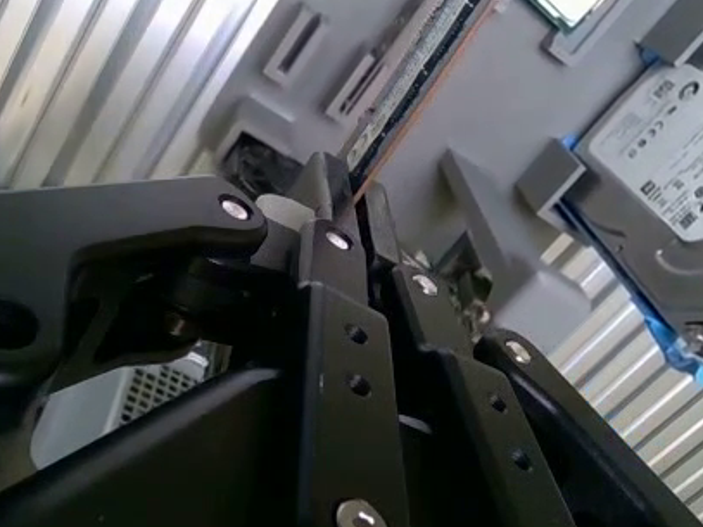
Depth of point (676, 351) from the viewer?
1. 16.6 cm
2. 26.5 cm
2
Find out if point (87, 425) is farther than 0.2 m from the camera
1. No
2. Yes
2
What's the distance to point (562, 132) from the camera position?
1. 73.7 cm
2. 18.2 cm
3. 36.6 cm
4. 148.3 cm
3
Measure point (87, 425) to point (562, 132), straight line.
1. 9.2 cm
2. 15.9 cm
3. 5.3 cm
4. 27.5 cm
4
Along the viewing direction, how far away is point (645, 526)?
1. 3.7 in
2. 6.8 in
1
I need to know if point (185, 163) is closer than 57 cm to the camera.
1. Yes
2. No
1
